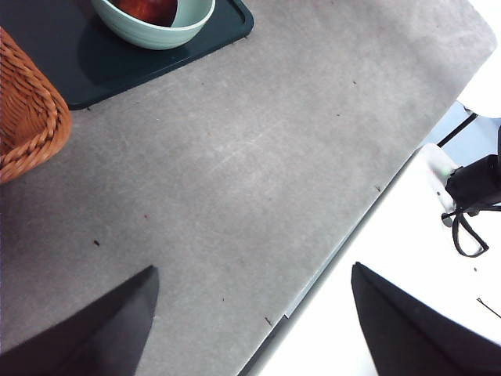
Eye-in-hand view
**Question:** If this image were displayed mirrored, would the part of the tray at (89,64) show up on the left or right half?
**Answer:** right

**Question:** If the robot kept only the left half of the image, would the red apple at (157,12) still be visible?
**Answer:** yes

